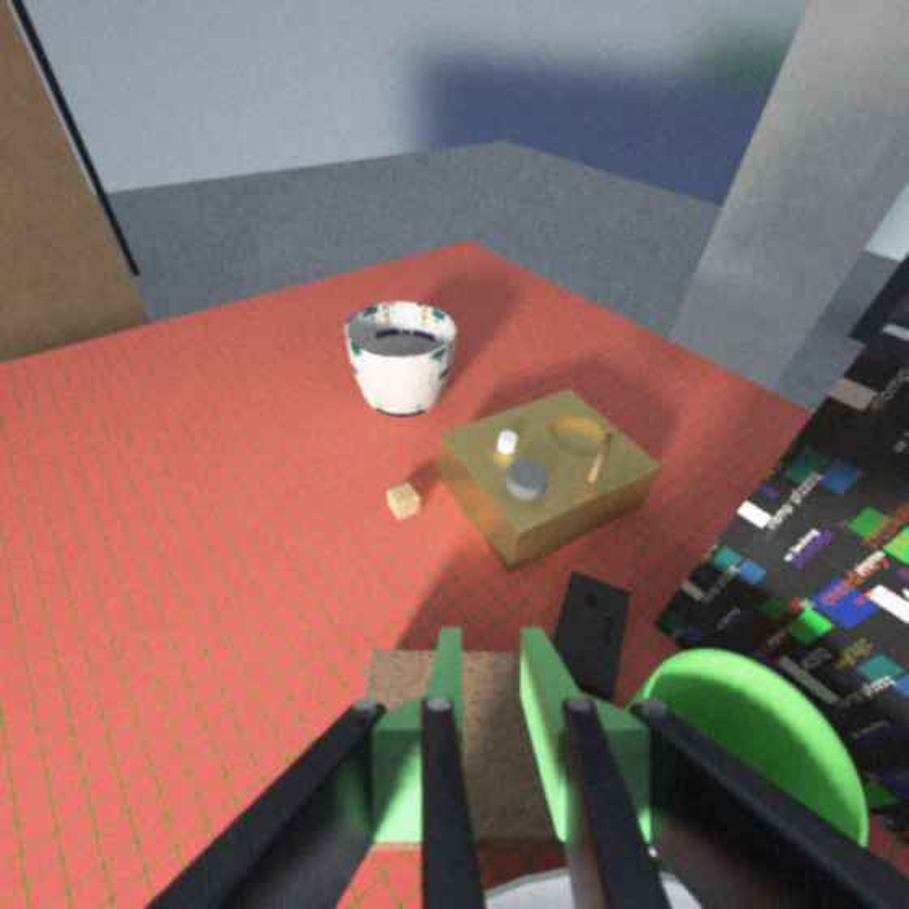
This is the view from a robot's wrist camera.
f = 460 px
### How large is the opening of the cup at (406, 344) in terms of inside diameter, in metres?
About 0.093 metres

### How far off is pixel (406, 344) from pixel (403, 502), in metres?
About 0.197 metres

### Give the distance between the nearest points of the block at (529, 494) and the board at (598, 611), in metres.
About 0.022 metres

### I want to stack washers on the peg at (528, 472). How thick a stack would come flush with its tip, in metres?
About 0.011 metres

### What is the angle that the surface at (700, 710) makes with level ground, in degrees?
About 85 degrees

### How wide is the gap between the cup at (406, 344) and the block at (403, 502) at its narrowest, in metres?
About 0.090 metres

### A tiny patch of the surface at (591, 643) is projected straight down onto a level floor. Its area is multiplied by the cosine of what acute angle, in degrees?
About 0 degrees

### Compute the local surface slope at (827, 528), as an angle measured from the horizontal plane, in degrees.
About 90 degrees

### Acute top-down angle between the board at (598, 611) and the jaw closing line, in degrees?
About 67 degrees

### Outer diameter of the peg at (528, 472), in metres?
About 0.028 metres

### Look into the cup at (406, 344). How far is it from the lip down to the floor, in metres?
About 0.071 metres

